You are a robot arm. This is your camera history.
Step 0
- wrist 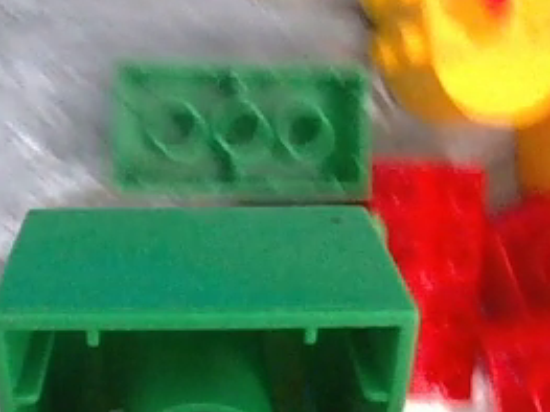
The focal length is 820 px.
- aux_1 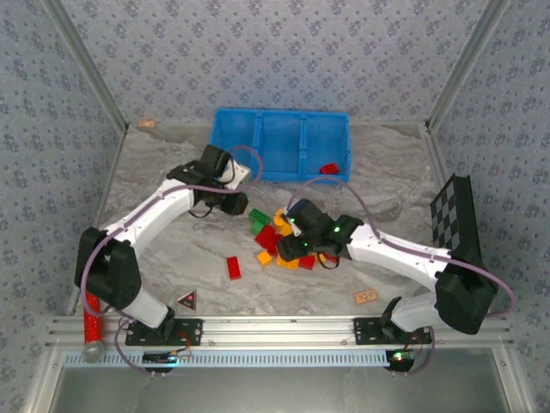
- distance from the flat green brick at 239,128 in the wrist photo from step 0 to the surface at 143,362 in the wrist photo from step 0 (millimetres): 132
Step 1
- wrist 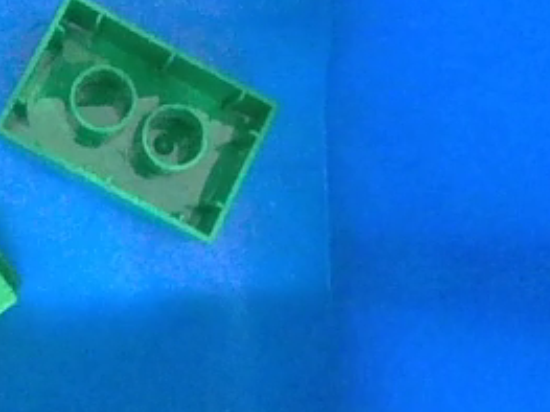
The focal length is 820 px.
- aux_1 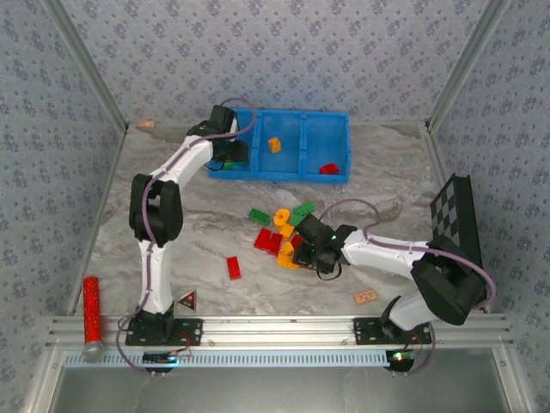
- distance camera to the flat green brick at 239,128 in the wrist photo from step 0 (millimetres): 205
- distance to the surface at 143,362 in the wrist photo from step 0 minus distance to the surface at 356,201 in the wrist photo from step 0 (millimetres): -136
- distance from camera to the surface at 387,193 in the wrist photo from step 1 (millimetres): 165
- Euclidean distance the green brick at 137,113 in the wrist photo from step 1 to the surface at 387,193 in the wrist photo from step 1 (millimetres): 53
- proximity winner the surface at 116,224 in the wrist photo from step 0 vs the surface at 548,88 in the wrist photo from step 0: surface at 116,224 in the wrist photo from step 0
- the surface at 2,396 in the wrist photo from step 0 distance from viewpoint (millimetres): 63
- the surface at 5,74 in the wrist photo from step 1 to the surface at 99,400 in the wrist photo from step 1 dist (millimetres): 74
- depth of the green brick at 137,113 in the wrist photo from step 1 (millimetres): 168
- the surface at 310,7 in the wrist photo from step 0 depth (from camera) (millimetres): 228
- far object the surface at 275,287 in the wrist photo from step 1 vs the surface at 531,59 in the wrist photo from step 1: surface at 275,287 in the wrist photo from step 1
